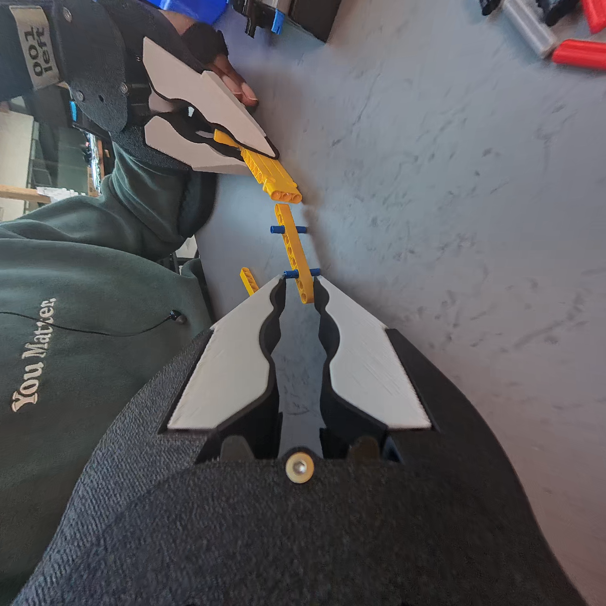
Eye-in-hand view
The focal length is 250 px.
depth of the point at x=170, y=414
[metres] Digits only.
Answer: 0.065
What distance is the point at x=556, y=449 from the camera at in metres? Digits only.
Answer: 0.078
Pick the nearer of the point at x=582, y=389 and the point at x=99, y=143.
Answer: point at x=582, y=389
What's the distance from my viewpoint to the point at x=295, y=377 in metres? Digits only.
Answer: 0.195
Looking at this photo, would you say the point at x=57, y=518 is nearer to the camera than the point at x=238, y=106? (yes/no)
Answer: No
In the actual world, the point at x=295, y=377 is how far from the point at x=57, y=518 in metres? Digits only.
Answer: 0.224
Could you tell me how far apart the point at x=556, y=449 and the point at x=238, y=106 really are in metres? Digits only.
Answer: 0.238
